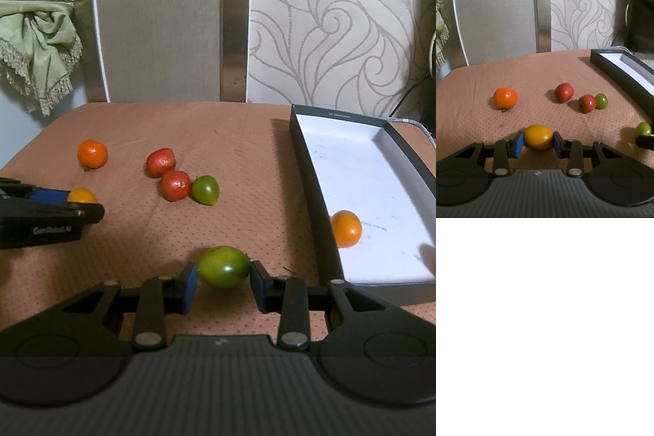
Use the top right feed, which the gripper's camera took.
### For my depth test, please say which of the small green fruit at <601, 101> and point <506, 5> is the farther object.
point <506, 5>

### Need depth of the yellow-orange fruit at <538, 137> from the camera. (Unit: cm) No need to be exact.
14cm

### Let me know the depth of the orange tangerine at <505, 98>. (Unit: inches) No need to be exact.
8in

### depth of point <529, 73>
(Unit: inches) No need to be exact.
12in

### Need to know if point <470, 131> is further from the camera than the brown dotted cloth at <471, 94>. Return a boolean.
false

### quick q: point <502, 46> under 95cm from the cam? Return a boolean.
true

